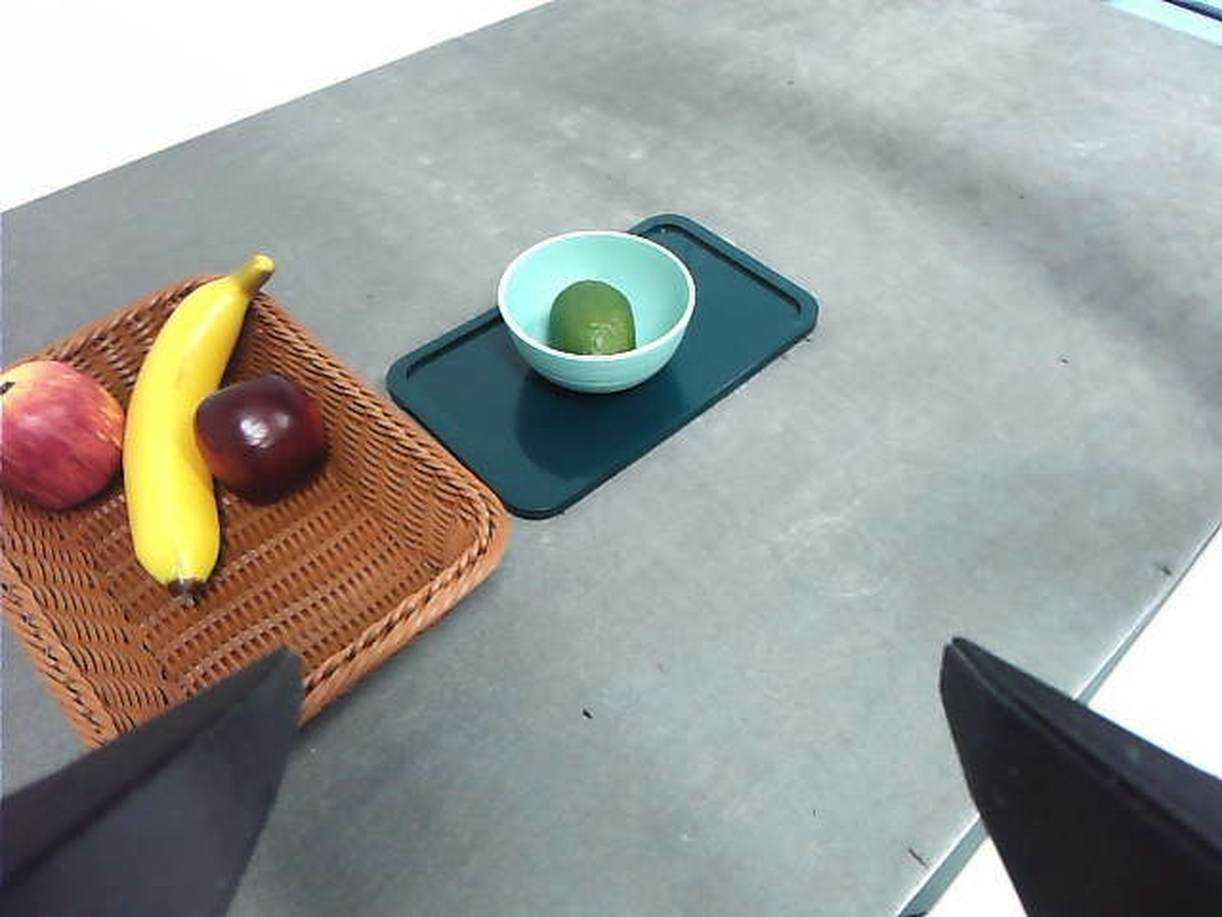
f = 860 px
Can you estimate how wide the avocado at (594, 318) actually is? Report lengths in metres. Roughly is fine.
0.05 metres

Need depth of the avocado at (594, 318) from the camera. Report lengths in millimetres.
514 millimetres

